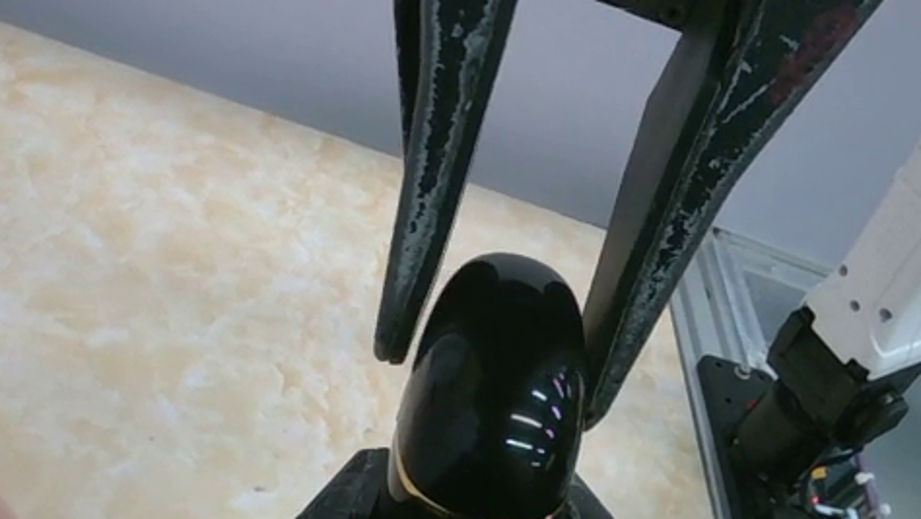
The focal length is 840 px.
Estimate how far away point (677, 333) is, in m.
0.716
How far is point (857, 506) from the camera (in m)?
0.638
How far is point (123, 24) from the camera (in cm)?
72.6
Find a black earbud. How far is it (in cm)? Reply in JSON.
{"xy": [488, 432], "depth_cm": 10.2}
